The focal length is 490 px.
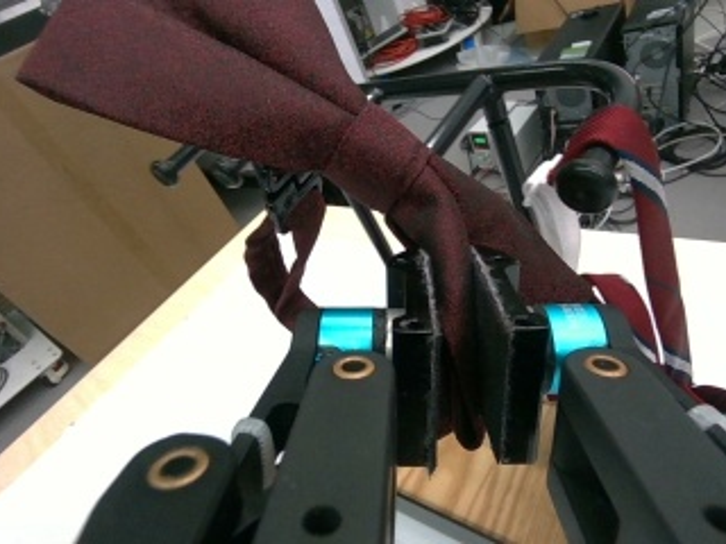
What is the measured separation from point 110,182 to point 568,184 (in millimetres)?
1779

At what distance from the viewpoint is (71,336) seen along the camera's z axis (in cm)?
166.9

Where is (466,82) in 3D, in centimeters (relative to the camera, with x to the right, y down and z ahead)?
(3.5, -6.3, 16.2)

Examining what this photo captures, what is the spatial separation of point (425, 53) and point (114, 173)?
5.262ft

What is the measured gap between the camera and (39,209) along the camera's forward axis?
1.530 metres

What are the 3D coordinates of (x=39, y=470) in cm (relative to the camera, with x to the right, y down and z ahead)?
(-25.4, 15.7, 40.6)

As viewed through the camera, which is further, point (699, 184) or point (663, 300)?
point (699, 184)

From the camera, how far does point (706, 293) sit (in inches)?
10.97

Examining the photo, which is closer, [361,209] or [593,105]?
[361,209]

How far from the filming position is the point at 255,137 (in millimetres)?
85

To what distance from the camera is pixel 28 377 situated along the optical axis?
1.600 m

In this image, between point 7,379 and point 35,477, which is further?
point 7,379

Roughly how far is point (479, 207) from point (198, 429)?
1.090 ft

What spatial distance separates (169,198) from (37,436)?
142.6 centimetres

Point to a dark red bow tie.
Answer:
[257, 87]

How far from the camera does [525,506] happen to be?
226mm

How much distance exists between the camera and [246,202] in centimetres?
215.7

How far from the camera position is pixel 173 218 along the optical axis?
180.6cm
